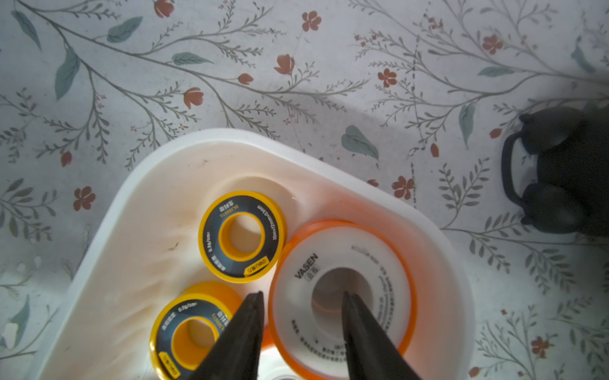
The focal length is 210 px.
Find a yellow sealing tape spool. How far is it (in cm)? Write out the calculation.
Position in the image: (238, 267)
Endpoints: (198, 237), (285, 237)
Apparent size = 285 - 198 = 87 px
Physical size ~ 5.5 cm
Distance = focal length * physical size / apparent size = 210 * 5.5 / 87 = 13.3 cm
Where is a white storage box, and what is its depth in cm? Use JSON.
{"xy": [142, 262], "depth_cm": 11.4}
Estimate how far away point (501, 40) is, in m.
0.172
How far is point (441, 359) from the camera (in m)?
0.094
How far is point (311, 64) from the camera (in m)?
0.168
